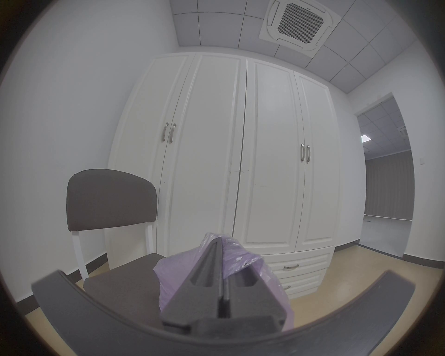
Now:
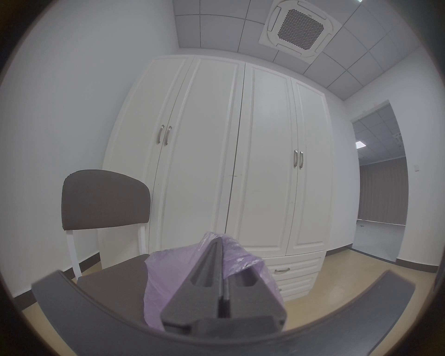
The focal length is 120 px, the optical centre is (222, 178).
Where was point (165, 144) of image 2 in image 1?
[170, 142]
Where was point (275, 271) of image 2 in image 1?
[284, 268]
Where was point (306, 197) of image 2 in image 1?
[314, 192]
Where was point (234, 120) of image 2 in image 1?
[239, 115]
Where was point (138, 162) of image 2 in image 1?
[143, 161]
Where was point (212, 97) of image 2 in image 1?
[216, 94]
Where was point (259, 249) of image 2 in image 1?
[268, 245]
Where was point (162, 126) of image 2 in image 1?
[166, 124]
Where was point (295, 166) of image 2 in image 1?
[302, 161]
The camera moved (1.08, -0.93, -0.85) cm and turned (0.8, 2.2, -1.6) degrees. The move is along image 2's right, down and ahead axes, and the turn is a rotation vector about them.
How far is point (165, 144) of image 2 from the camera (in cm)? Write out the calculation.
Match in image 1: (170, 142)
Lens distortion: small
Without the rotation = (170, 142) rotated by (-0.8, -2.2, 1.6) degrees = (166, 142)
Parallax in y = 142 − 144 = -2 px, too small to triangulate
Estimated depth ≈ 59.2 cm
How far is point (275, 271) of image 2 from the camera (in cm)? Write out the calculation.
Match in image 1: (284, 268)
Lens distortion: too large to triangulate
Estimated depth ≈ 58.6 cm
